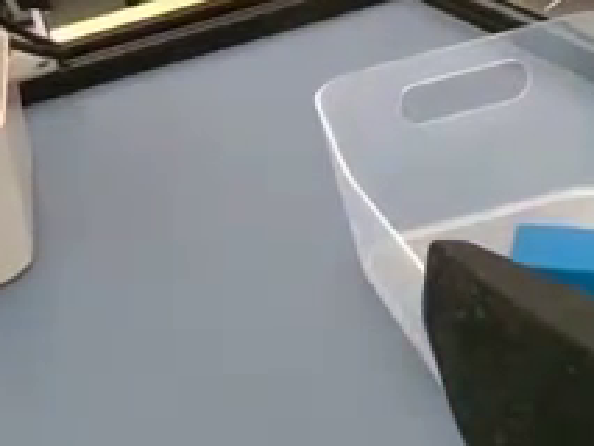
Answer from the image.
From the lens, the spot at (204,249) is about 44.4cm away.
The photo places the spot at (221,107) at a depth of 58.8cm.
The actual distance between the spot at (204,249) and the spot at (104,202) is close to 8.6cm.
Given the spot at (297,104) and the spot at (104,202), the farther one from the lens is the spot at (297,104).
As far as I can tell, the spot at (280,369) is 36.3cm from the camera.
